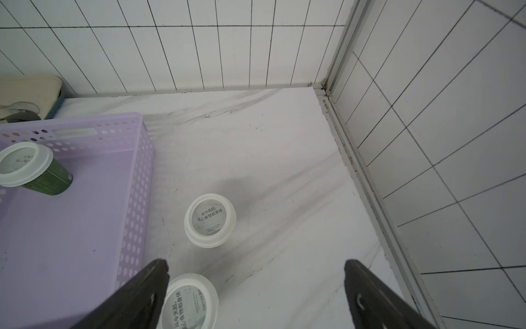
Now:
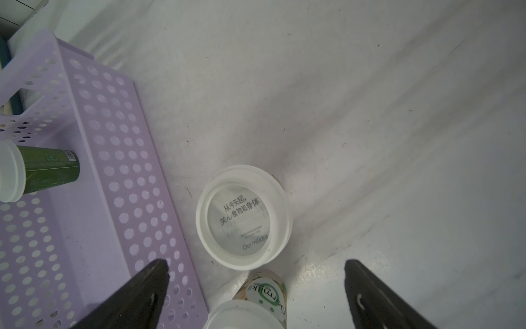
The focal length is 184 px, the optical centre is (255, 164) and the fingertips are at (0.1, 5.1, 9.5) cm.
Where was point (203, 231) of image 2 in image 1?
[189, 221]
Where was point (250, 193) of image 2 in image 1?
[219, 205]
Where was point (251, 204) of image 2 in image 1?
[218, 211]
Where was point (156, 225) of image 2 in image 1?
[137, 232]
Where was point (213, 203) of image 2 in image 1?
[196, 210]
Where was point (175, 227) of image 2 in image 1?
[142, 241]
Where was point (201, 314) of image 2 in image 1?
out of view
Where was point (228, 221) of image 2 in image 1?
[201, 220]
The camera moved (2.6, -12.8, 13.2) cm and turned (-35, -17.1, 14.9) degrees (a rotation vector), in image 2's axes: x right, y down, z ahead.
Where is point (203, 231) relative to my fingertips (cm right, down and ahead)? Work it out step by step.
In image 1: (189, 221)
Lens distortion: small
Without the rotation = (189, 221) rotated by (35, 17.1, -14.9) degrees = (249, 113)
Shift in y = 113 - 231 = -118 px
Pixels from centre = 113 - 164 = -51 px
Depth = (focal length × move down - pixels from centre × move ahead) / shift = (184 × (-12.8) - (-51) × 13.2) / (-118) = (-2355.2 - (-673.2)) / (-118) = -1682 / (-118) = 14.3 cm
Right of the camera ≈ -4.0 cm
Down from the camera ≈ 4.8 cm
Offset = (right, down, depth) - fingertips = (-4.0, 4.8, 14.3) - (0.1, 5.1, 9.5) = (-4.1, -0.3, 4.8) cm
Between the fingers? no
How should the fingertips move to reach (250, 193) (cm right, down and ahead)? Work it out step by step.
In image 1: (219, 205)
Lens distortion: small
Without the rotation = (219, 205) rotated by (35, 17.1, -14.9) degrees = (272, 89)
Shift in y = 89 - 193 = -104 px
Pixels from centre = 89 - 164 = -75 px
Depth = (focal length × move down - pixels from centre × move ahead) / shift = (184 × (-12.8) - (-75) × 13.2) / (-104) = (-2355.2 - (-990)) / (-104) = -1365.2 / (-104) = 13.1 cm
Right of the camera ≈ -0.4 cm
Down from the camera ≈ 1.9 cm
Offset = (right, down, depth) - fingertips = (-0.4, 1.9, 13.1) - (0.1, 5.1, 9.5) = (-0.5, -3.2, 3.6) cm
Between the fingers? no
